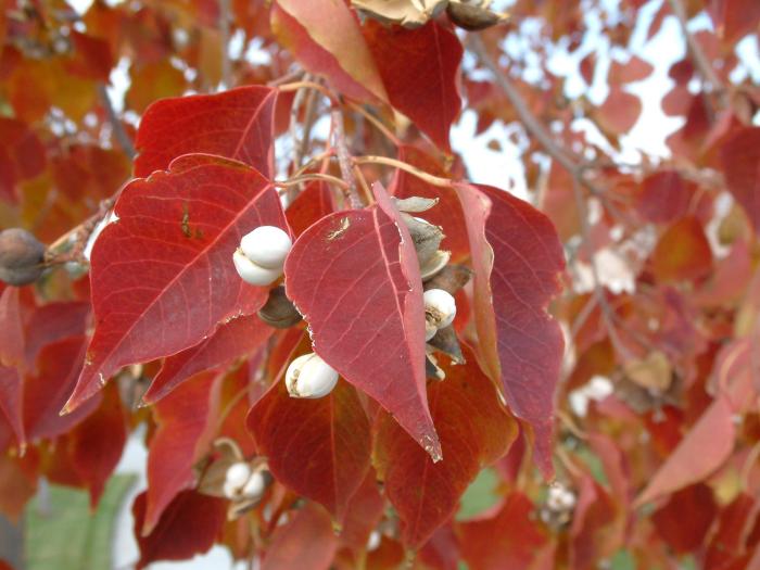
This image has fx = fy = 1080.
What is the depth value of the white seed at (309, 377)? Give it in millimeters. 165 mm
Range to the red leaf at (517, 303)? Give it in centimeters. 18.5 cm
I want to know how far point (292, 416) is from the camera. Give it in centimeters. 18.9 cm
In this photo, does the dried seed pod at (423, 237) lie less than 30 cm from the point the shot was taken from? yes
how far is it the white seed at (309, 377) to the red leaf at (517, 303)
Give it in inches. 1.6 in
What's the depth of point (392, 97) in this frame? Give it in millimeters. 205 mm
